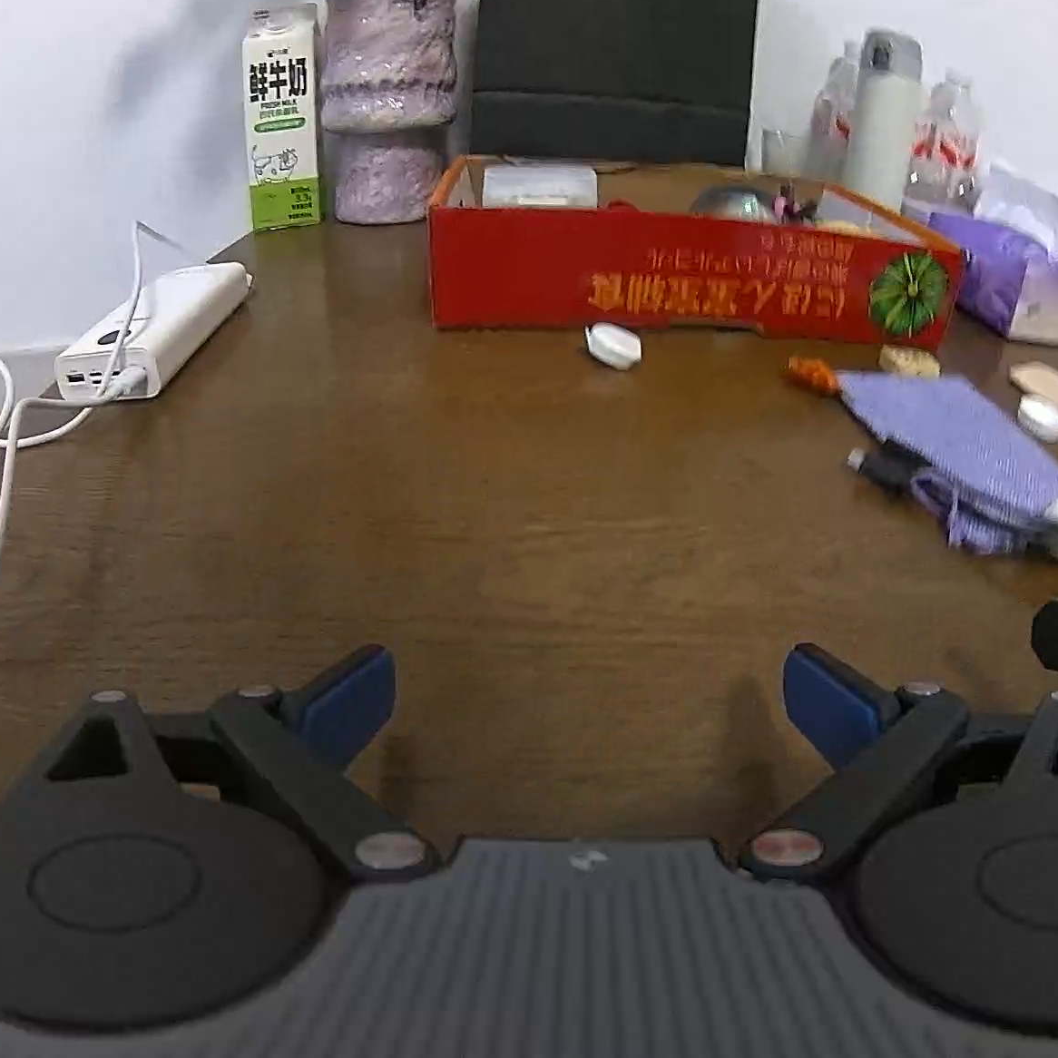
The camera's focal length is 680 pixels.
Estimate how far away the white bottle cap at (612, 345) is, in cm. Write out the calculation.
Real size ~ 2.9 cm
Opposite edges: (586, 335), (641, 357)
Size in the image = sqrt((641 - 586)**2 + (357 - 335)**2) = 59 px
Distance from the camera = focal length * real size / size in the image = 680 * 2.9 / 59 = 33.4 cm
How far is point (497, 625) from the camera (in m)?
0.190
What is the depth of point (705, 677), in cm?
17.8
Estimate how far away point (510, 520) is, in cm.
23.0
